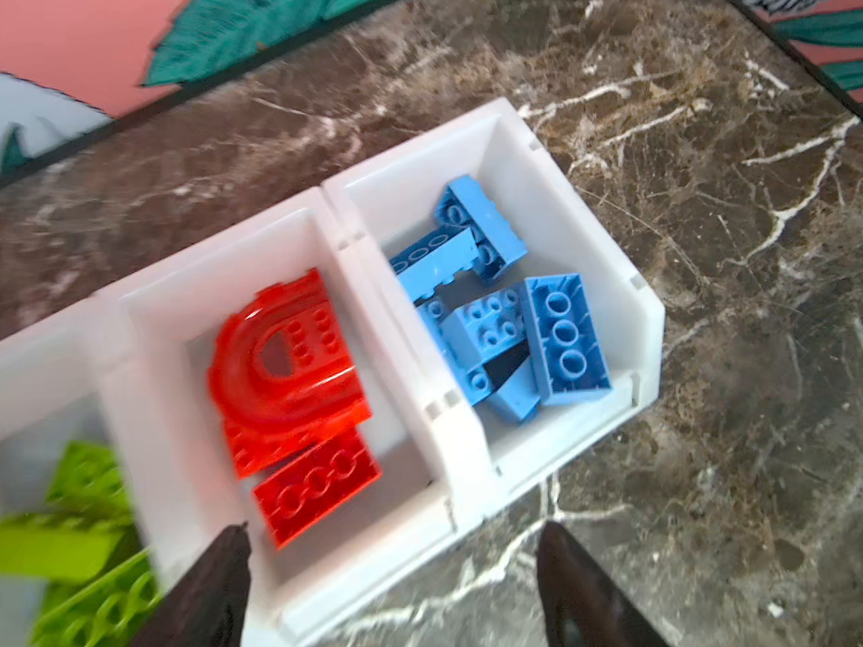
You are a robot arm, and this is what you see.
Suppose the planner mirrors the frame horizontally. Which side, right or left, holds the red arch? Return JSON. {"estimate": "right"}
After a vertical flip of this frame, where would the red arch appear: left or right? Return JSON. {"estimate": "left"}
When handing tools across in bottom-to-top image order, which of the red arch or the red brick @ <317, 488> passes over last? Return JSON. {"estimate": "the red arch"}
